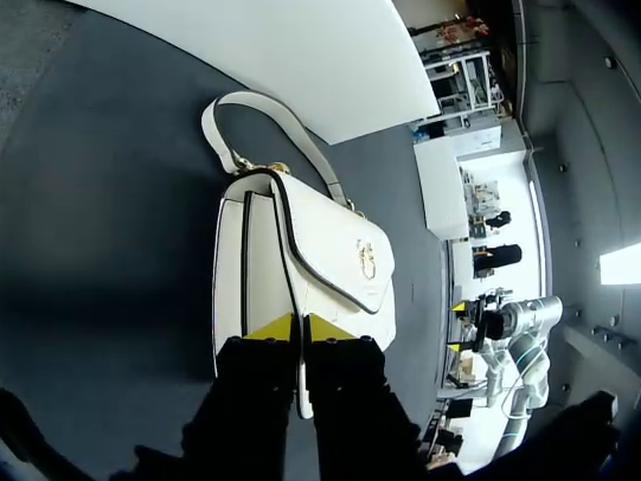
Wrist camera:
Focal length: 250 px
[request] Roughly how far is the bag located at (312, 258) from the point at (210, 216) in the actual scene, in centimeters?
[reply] About 8.8 centimeters, straight-line.
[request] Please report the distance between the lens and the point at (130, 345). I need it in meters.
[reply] 0.105 meters.
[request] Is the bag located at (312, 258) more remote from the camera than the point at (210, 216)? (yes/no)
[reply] no
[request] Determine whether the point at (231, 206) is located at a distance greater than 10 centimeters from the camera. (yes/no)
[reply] yes
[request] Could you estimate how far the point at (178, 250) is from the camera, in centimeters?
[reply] That's 14.1 centimeters.
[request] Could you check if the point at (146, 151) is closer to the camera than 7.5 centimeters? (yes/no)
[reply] no
